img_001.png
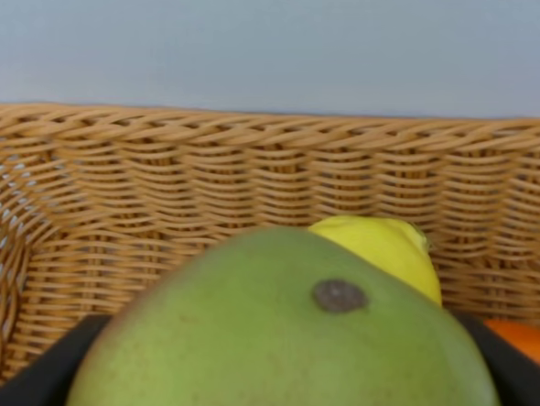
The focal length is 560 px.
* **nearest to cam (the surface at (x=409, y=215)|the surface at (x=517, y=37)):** The surface at (x=517, y=37)
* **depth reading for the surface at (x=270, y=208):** 22.5 centimetres
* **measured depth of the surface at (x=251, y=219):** 23.1 centimetres
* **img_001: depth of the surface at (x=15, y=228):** 24.5 centimetres
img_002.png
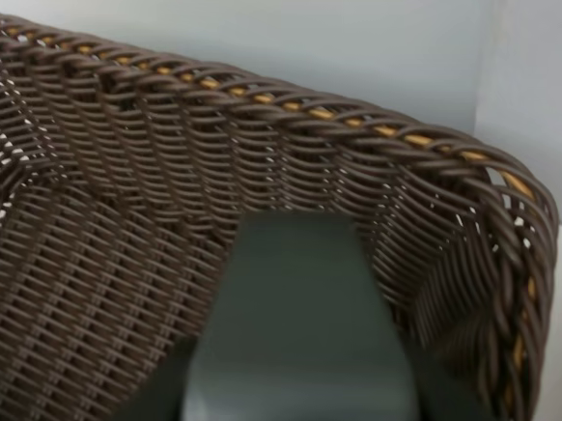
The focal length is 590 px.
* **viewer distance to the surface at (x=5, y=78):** 29.1 centimetres
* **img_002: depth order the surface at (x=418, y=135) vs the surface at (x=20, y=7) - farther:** The surface at (x=20, y=7)
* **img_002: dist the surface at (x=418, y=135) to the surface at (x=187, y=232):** 14.5 centimetres
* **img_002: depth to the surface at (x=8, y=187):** 33.6 centimetres
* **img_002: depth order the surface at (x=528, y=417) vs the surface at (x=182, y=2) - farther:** The surface at (x=182, y=2)
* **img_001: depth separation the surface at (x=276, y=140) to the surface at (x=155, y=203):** 3.3 centimetres
